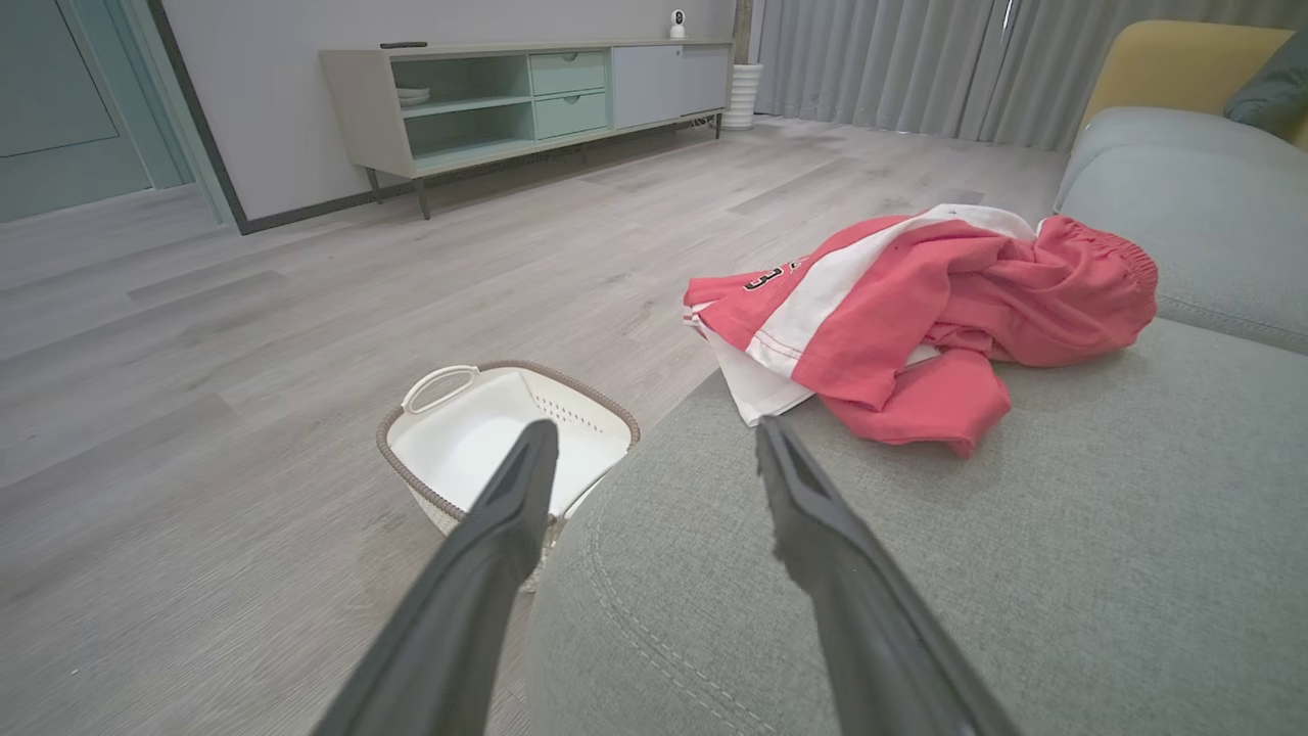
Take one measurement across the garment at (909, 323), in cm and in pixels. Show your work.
Actual size ~ 28.1 cm
Edge pixels: (685, 295), (1116, 349)
Size in the image = sqrt((1116 - 685)**2 + (349 - 295)**2) = 434 px
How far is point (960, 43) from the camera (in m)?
2.900
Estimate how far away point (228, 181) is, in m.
1.521
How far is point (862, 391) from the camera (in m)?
0.269
